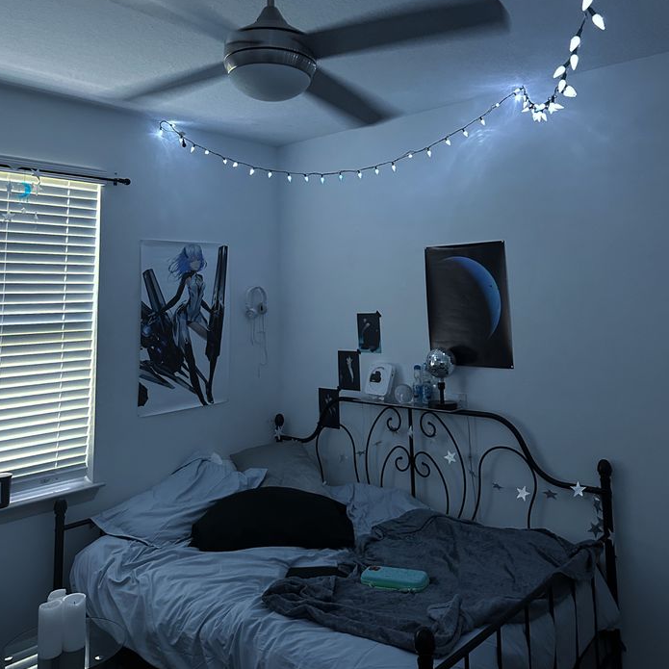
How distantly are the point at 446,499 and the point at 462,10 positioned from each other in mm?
2364

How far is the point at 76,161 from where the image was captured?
2.84 meters

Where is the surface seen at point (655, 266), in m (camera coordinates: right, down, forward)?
(1.40, -0.30, 2.43)

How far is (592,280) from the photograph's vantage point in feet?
8.52

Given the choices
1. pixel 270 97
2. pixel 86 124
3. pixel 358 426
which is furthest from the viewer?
pixel 358 426

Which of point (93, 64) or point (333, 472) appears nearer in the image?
point (93, 64)

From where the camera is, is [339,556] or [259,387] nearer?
[339,556]

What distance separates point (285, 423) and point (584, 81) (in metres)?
2.69

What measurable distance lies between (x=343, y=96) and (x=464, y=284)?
1.15 meters

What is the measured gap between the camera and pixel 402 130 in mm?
3248

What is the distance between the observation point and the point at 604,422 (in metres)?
2.56

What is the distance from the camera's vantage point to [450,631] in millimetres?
1740

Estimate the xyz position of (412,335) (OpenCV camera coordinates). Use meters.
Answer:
(0.45, 0.01, 3.24)

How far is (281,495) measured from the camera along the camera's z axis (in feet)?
9.19

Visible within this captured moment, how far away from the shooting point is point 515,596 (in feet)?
6.71

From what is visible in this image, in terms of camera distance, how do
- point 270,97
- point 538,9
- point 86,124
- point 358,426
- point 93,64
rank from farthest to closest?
point 358,426, point 86,124, point 93,64, point 538,9, point 270,97

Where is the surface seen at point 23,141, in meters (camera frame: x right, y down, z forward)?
(-1.50, -0.93, 2.65)

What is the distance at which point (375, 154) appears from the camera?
11.1ft

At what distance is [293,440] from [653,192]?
255 centimetres

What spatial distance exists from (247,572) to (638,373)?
1.91m

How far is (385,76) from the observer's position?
261cm

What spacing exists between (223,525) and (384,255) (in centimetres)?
177

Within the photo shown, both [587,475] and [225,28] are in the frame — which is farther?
[587,475]
